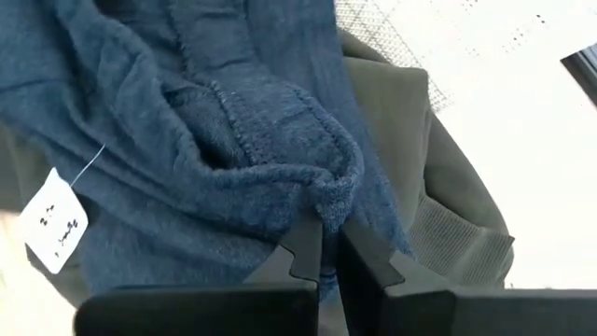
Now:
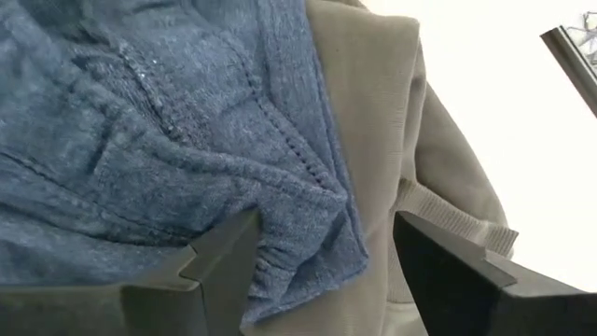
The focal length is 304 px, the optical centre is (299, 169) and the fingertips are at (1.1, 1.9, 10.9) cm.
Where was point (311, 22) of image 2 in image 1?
[350, 74]
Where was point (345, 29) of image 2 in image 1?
[375, 78]
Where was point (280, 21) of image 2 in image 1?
[328, 75]
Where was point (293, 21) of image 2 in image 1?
[338, 73]
